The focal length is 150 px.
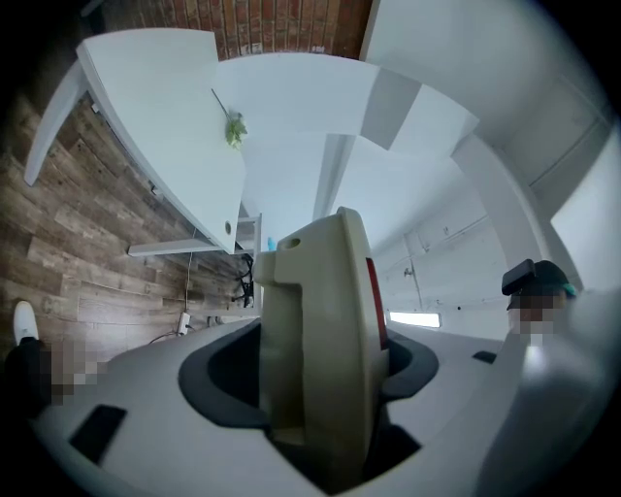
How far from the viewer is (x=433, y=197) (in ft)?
3.257

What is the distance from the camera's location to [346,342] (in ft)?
0.209

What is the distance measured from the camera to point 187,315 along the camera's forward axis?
825mm

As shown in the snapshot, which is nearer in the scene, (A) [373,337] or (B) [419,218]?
(A) [373,337]

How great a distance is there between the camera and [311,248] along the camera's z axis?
8.7cm

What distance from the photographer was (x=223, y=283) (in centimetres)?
146.7

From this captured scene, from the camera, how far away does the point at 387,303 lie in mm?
2042

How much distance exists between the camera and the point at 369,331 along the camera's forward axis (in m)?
0.062

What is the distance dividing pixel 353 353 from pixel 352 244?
5.7 centimetres

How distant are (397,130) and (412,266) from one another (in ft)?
5.184

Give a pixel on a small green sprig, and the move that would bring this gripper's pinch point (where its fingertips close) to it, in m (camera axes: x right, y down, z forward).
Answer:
(235,129), offset (-0.314, -0.536, 0.369)

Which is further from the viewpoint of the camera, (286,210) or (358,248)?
(286,210)

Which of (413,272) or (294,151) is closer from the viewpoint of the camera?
(294,151)

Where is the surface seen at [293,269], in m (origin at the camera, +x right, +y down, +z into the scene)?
(-0.009, 0.014, 0.087)

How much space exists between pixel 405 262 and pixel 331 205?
1.308 m

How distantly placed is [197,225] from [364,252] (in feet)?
1.526

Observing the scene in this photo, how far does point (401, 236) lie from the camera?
1.613 m

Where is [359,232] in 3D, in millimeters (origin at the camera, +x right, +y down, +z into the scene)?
(30, -8, 85)
